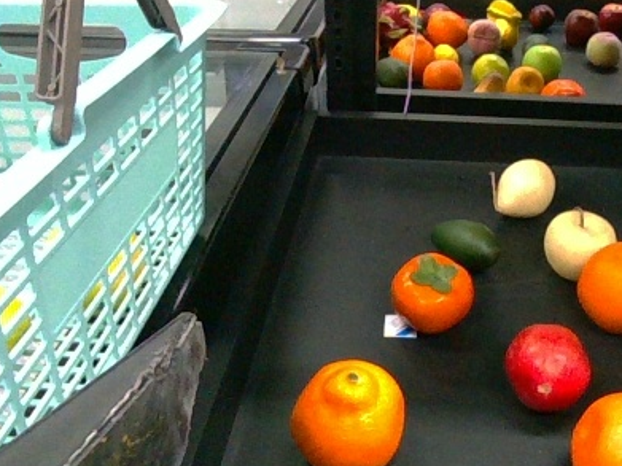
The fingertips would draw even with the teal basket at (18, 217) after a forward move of 13.9 centimetres.
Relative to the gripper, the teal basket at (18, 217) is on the left.
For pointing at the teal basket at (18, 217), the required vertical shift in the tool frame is down.
